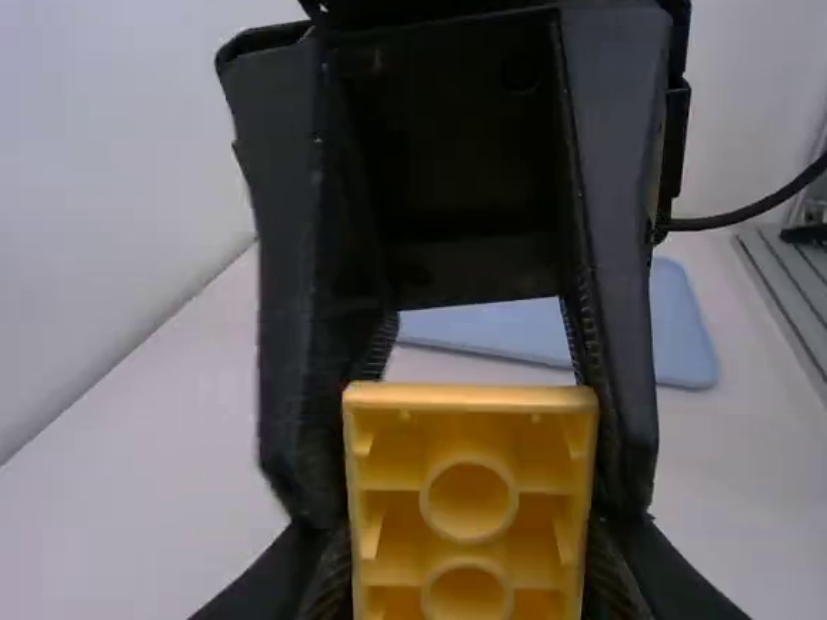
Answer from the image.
Operator: How would the gripper need to translate, in its own coordinates, for its tips to touch the yellow block at <469, 477>? Measure in centimetres. A rough figure will do. Just the number. Positive means right and up and forward.
Robot: (+0, +2, -2)
